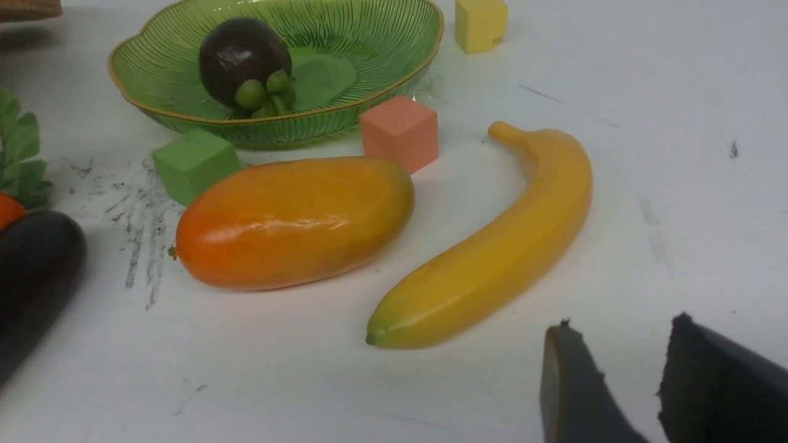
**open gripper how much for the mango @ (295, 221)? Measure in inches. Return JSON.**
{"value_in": 2.5}

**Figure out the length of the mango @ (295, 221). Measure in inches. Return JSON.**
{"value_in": 4.6}

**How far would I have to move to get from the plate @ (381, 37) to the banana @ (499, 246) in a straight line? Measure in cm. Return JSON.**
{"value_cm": 28.3}

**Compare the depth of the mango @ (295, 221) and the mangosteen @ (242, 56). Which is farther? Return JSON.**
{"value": "mangosteen"}

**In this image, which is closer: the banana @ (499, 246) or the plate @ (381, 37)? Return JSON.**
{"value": "banana"}

